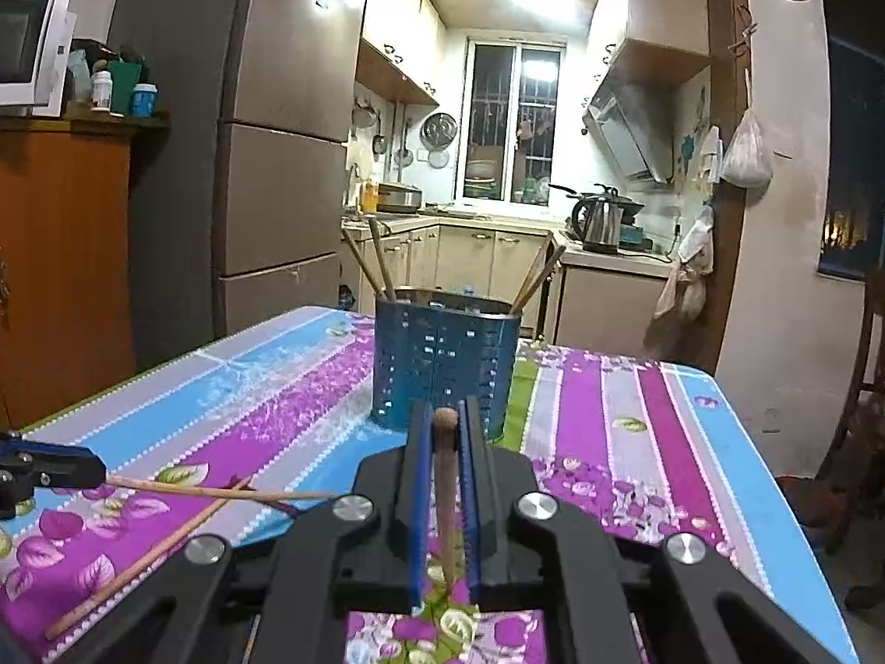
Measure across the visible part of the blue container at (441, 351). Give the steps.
Real size ≈ 14.4 cm
Edges: (374, 355), (512, 371)
Size in pixels = √((512 − 374)² + (371 − 355)²) = 139 px
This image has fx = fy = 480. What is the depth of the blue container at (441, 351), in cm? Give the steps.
Depth = focal length × real size ÷ size in pixels = 480 × 14.4 ÷ 139 = 49.7 cm
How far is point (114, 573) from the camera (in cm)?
23.4
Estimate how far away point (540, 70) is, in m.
3.506
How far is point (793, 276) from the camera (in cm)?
135.6
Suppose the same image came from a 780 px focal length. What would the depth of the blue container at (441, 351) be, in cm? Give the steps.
Depth = focal length × real size ÷ size in pixels = 780 × 14.4 ÷ 139 = 80.8 cm
